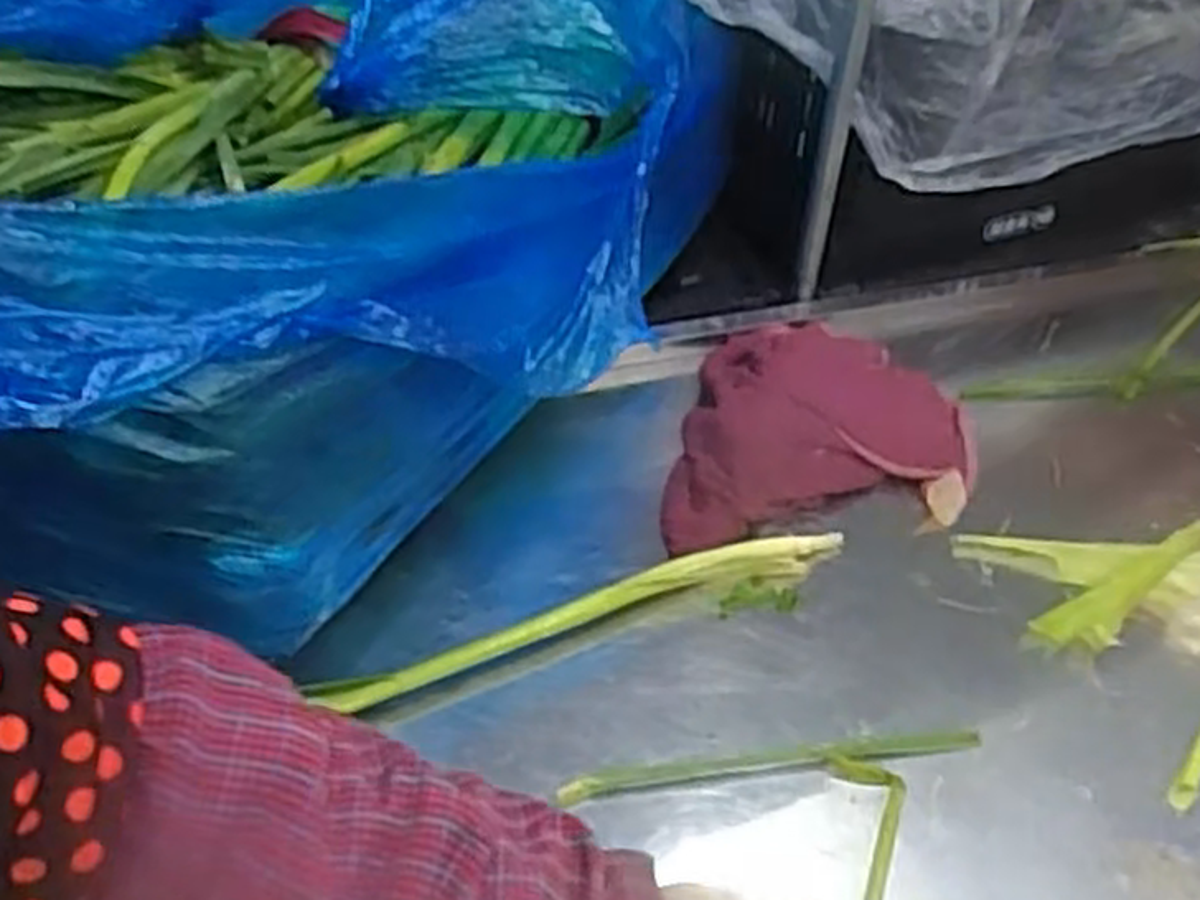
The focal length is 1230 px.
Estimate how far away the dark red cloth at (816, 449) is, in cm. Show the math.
Endpoints: (670, 470), (976, 470)
Physical size ≈ 21.5 cm
Size in pixels = 976 − 670 = 306 px
Distance = focal length × physical size ÷ size in pixels = 1230 × 21.5 ÷ 306 = 86.4 cm
